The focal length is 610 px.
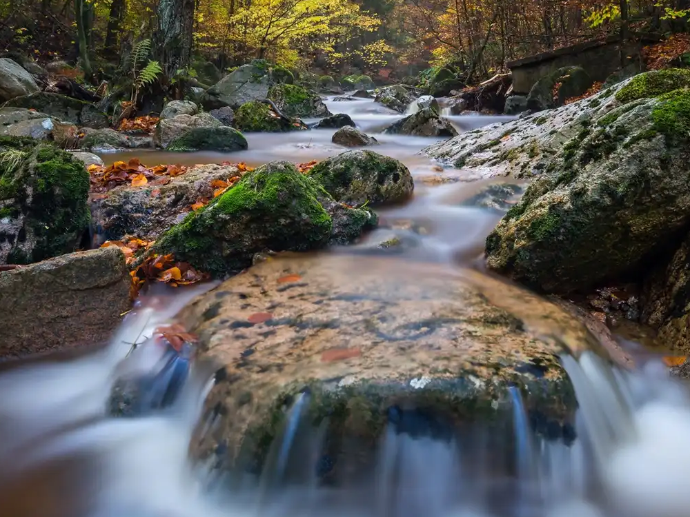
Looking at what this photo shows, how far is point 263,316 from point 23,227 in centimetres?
238

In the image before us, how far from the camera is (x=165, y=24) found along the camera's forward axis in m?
15.2

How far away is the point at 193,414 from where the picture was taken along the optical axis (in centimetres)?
284

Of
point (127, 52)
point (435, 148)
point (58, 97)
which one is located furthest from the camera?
point (127, 52)

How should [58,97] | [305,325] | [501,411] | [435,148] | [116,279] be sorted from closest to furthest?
[501,411], [305,325], [116,279], [435,148], [58,97]

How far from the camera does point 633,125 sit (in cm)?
355

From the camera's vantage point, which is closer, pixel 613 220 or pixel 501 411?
pixel 501 411

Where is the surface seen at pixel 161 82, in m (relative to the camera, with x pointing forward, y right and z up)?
(14.03, -4.12, 3.97)

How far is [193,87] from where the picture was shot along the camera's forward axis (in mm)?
15424

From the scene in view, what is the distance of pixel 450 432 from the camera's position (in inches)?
92.7

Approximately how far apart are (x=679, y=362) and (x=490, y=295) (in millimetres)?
1039

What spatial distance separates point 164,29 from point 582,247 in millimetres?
14166

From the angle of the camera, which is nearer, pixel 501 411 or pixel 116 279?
pixel 501 411

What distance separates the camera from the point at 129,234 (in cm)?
525

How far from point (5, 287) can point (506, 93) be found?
1429cm

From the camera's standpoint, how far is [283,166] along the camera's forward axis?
14.9 ft

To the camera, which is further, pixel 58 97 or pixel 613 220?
pixel 58 97

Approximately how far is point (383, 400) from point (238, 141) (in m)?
8.74

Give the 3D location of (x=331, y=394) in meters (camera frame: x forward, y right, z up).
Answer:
(2.37, -0.05, -0.53)

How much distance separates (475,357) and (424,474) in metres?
0.53

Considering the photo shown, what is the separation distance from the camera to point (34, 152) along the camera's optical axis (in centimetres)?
487

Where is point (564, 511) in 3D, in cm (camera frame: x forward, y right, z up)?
(238, 87, -100)

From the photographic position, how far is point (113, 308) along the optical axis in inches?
156
